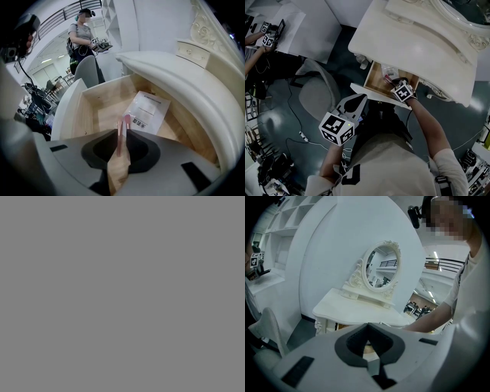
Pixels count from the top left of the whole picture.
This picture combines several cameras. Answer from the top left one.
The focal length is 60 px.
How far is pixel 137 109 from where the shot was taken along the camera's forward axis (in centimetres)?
18.3

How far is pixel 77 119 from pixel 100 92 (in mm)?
111

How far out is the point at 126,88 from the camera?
8.28 inches

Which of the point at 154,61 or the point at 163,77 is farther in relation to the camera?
the point at 154,61

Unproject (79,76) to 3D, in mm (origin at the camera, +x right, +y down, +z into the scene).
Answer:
(-252, -150, 289)

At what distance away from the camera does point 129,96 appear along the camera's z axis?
0.224 m

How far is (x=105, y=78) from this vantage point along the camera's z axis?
82.0 cm

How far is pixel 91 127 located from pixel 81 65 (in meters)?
0.340

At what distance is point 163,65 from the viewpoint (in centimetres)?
6.9

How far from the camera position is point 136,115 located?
0.552ft

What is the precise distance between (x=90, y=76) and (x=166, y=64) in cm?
44.1

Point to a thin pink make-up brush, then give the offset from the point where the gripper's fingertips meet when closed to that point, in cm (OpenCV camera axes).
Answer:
(119, 138), offset (0.3, 4.8, 3.3)

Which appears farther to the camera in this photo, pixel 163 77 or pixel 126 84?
pixel 126 84

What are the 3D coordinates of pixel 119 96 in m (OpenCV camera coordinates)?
(-0.008, -0.016, 0.221)

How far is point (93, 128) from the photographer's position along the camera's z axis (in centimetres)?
16.0

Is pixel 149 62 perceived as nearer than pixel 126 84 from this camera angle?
Yes

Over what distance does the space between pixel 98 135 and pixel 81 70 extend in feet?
1.235

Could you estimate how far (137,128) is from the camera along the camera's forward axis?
0.142 meters
